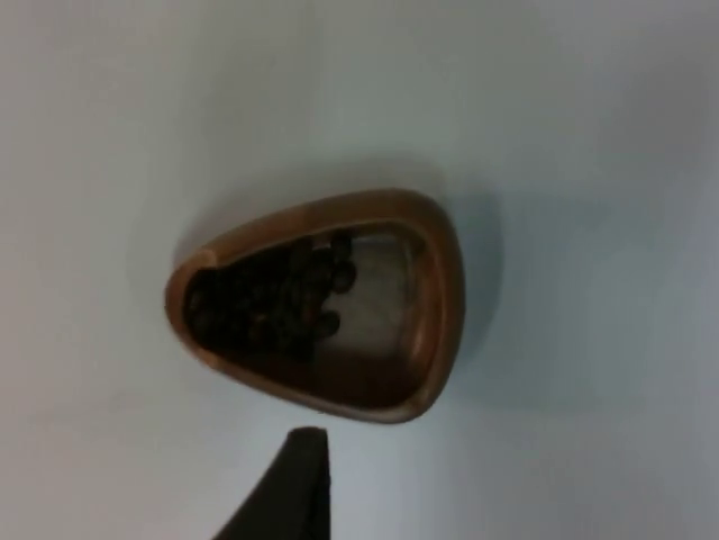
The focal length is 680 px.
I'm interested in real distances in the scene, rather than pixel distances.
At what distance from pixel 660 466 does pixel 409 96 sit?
16.1cm

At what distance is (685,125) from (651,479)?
0.416 ft

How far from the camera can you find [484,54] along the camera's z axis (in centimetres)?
22.3

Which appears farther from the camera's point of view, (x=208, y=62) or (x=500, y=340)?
(x=500, y=340)

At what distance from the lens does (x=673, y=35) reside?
0.22 metres

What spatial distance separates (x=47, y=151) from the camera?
0.23 meters

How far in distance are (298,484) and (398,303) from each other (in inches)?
5.57

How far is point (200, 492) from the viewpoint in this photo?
0.831ft

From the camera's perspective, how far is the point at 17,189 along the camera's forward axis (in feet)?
0.76

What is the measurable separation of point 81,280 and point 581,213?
172mm

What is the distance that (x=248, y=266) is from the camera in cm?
22.5

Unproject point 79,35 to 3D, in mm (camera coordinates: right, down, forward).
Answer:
(-89, -81, 220)

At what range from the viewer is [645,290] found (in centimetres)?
23.9

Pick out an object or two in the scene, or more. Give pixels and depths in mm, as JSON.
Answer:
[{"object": "cup", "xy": [433, 305], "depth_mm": 220}]

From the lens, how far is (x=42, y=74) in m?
0.22

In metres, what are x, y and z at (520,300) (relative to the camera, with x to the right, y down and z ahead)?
(0.057, 0.004, 0.240)

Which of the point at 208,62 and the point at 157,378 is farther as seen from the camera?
the point at 157,378
